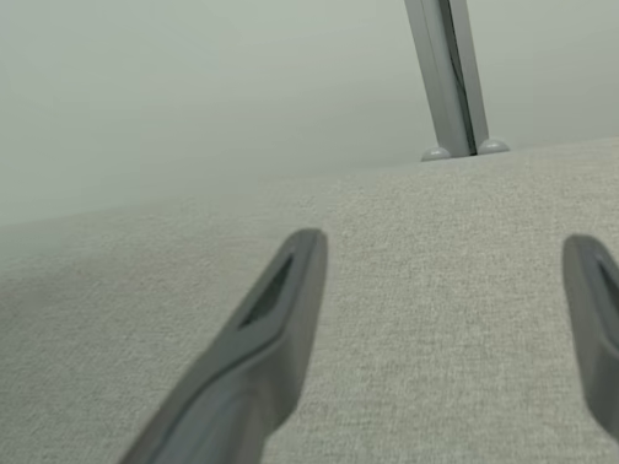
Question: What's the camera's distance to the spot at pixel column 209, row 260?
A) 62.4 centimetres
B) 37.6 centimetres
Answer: B) 37.6 centimetres

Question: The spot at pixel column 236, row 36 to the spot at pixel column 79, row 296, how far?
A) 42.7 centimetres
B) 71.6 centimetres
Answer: A) 42.7 centimetres

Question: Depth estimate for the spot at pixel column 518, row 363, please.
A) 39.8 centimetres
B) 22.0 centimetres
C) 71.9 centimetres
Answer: B) 22.0 centimetres

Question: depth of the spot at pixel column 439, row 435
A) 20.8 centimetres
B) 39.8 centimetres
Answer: A) 20.8 centimetres

